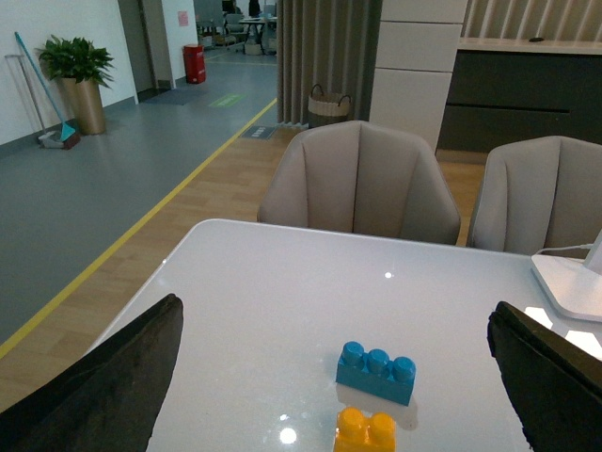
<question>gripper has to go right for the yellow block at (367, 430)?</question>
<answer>yep</answer>
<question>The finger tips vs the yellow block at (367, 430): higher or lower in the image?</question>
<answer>The finger tips are higher in the image.</answer>
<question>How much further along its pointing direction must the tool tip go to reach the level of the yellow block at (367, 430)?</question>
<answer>Still 15.1 centimetres.</answer>
